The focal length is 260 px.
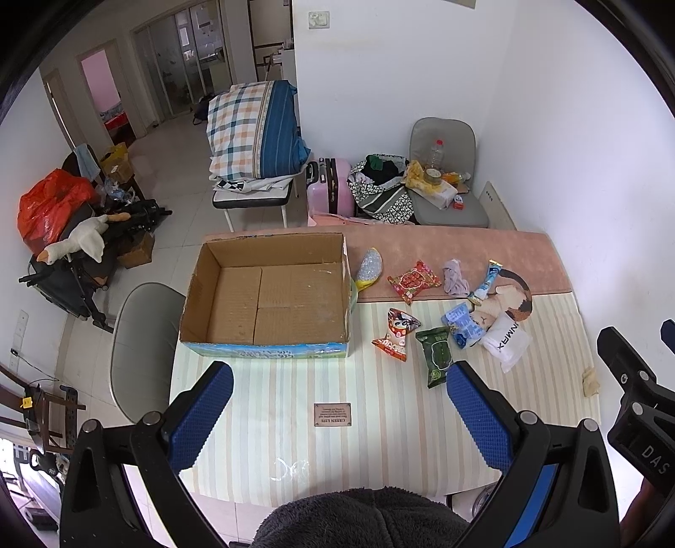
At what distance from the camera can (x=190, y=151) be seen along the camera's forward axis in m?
2.32

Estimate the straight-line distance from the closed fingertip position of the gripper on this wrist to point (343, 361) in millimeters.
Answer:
421

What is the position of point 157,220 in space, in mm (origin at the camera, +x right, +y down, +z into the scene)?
(-1483, -536, 1687)

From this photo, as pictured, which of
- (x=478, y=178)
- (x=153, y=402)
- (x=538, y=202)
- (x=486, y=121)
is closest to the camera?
(x=153, y=402)

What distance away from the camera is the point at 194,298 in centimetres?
50.3

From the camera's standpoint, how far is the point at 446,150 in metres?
1.15

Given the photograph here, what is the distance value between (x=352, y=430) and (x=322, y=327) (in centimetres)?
23.0

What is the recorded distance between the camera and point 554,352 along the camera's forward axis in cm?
52.1

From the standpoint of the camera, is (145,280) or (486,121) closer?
(486,121)

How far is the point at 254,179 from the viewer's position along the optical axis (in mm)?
1194

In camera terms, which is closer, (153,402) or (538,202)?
(153,402)

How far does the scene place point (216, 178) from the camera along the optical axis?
1234 mm

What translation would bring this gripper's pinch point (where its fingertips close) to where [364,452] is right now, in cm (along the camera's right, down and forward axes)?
(5.0, 29.4, 30.5)

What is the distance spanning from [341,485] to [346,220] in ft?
3.66

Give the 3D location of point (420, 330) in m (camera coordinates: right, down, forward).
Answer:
(0.186, 0.102, 0.566)

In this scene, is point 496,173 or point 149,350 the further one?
point 496,173

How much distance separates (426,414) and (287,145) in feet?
4.08

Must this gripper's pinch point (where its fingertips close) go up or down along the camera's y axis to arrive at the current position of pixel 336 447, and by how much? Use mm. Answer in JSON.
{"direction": "down", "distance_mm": 283}

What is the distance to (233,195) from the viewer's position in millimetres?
1215

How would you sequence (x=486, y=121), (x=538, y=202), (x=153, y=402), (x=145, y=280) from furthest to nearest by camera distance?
(x=145, y=280) → (x=486, y=121) → (x=538, y=202) → (x=153, y=402)

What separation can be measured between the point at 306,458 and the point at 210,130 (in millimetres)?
1491

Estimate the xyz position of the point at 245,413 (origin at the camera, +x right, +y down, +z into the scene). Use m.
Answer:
(-0.195, 0.266, 0.468)

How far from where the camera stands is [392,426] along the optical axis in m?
0.46

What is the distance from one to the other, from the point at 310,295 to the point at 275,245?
0.14 meters

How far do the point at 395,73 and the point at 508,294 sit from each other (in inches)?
41.92

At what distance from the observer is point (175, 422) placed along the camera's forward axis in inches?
2.63

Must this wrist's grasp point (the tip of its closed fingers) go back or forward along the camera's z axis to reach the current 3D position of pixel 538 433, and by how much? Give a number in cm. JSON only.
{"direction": "back", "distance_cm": 7.4}
